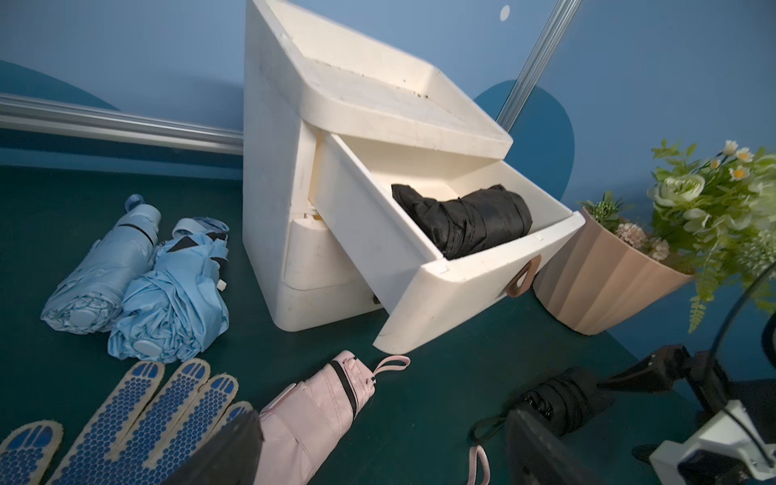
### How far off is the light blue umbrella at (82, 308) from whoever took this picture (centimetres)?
Roughly 23.3 cm.

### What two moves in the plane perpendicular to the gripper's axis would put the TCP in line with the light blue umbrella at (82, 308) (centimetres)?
Left: 25.9 cm, then down: 4.9 cm.

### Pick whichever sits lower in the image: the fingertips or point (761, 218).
The fingertips.

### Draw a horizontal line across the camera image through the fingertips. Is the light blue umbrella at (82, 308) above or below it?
Above.

